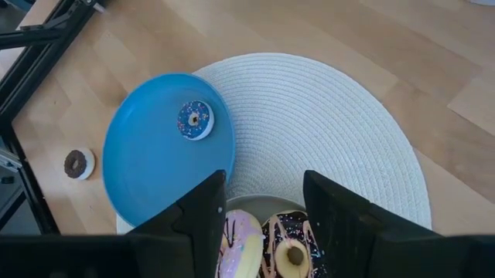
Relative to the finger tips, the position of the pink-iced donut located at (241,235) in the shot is lower.
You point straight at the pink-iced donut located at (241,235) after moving 0.02 meters to the left and 0.11 meters down.
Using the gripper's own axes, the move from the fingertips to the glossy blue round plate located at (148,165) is 0.15 meters to the left, 0.10 meters down and 0.21 meters forward.
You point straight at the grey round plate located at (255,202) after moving 0.00 meters to the left and 0.11 meters down.
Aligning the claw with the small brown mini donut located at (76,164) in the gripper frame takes 0.29 meters to the left and 0.12 meters down.
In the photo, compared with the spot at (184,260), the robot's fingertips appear higher.
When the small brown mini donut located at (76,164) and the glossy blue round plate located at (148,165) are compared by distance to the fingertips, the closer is the glossy blue round plate.
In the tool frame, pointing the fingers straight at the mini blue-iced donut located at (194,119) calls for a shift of 0.08 meters to the left and 0.03 meters down.
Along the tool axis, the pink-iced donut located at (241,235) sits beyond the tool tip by 0.09 meters.
